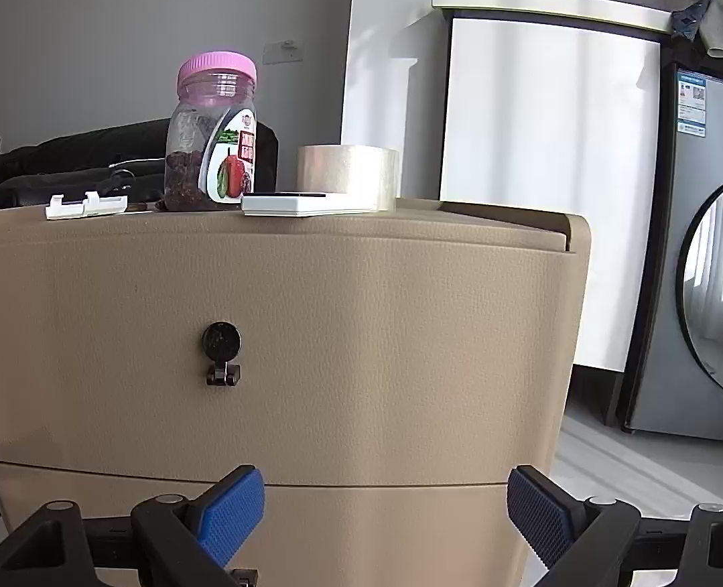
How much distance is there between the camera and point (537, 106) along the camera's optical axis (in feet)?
3.079

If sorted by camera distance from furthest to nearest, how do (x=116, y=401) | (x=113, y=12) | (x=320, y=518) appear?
(x=113, y=12) > (x=320, y=518) > (x=116, y=401)

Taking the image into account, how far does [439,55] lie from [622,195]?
533mm

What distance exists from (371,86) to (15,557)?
1.228 meters

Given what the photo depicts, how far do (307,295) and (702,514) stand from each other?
0.726ft

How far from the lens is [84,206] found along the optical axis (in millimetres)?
311

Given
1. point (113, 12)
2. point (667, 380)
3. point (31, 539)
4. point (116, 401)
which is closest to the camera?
point (31, 539)

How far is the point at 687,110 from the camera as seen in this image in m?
0.789

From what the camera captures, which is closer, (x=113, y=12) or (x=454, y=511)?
(x=454, y=511)

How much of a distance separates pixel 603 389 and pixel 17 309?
113.1cm

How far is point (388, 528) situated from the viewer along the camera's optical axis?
30.2 cm

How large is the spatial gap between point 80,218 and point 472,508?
1.056ft

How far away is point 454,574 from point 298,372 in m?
0.192

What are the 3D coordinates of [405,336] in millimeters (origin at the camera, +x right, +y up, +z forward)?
(24, -24, 278)

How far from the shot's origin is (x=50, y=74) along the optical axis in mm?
2111

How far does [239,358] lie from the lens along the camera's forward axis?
0.273 meters

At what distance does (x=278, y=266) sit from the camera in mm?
265

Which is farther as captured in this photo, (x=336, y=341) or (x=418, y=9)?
(x=418, y=9)

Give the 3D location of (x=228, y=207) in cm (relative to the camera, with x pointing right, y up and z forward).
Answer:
(-9.8, 6.5, 35.9)

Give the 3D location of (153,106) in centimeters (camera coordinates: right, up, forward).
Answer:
(-89.0, 82.4, 192.0)

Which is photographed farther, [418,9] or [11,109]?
[11,109]

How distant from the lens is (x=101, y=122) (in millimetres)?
2028

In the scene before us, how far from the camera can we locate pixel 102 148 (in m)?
1.673
